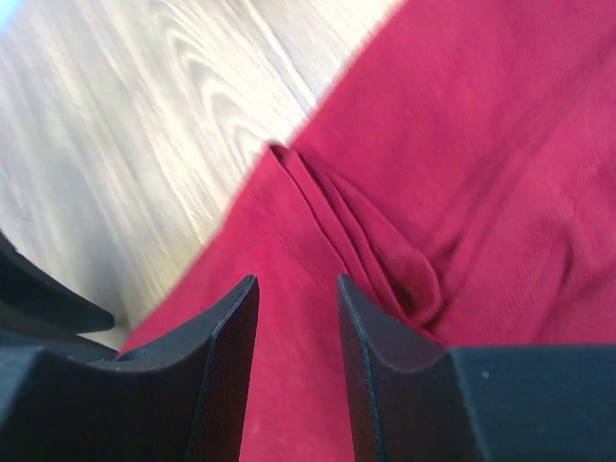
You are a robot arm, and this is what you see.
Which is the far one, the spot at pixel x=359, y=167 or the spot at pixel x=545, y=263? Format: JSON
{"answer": "spot at pixel x=359, y=167"}
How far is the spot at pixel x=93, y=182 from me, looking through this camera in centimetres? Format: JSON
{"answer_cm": 30.4}
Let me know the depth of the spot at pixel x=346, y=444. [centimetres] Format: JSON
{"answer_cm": 19.4}
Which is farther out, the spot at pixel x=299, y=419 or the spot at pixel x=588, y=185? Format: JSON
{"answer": "spot at pixel x=299, y=419"}
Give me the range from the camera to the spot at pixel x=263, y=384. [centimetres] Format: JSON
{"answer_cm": 21.3}
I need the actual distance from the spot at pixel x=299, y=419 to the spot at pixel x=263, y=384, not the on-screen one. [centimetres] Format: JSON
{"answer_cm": 2.7}
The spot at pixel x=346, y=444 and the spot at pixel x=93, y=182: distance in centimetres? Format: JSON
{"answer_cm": 26.8}
